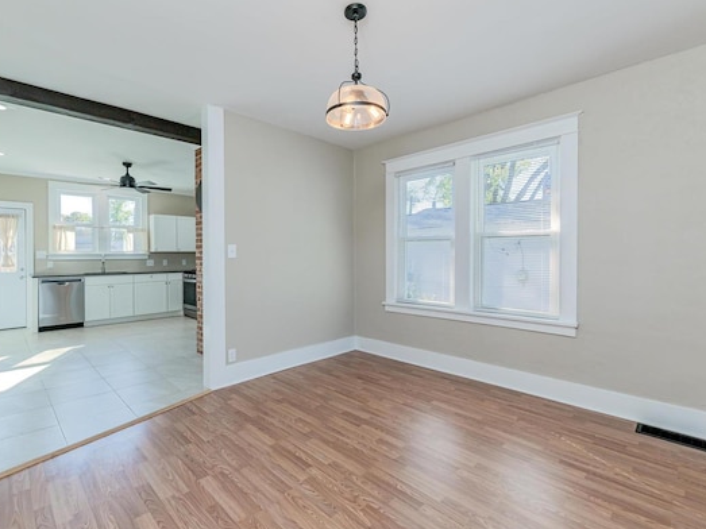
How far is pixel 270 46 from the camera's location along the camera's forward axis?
93.6 inches

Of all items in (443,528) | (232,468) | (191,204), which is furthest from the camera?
(191,204)

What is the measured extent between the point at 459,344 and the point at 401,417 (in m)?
1.28

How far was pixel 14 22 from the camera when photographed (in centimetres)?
201

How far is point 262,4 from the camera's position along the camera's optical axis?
6.47 feet

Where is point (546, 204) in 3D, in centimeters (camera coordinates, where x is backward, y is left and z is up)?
(-328, -165, 51)

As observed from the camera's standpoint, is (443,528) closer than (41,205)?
Yes

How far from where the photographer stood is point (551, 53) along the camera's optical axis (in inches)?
103

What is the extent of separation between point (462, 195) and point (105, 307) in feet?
20.0

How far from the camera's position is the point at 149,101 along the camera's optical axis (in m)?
3.13

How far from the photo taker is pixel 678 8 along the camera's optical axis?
221 cm

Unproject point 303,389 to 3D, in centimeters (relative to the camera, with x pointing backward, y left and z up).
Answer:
(-332, 47, -116)

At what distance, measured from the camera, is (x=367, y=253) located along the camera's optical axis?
464cm

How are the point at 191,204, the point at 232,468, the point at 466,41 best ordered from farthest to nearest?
1. the point at 191,204
2. the point at 466,41
3. the point at 232,468

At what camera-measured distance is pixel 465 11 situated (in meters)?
2.13

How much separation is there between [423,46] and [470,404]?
2.70 m

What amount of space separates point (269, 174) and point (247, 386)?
2.14m

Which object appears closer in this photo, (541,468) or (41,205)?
(541,468)

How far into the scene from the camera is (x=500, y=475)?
2.07 metres

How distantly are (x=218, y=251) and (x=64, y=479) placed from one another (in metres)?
1.98

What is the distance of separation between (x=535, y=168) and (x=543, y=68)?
2.70 feet

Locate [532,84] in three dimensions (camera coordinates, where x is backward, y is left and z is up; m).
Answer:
(-3.06, -1.42, 1.44)

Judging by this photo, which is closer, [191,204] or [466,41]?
[466,41]
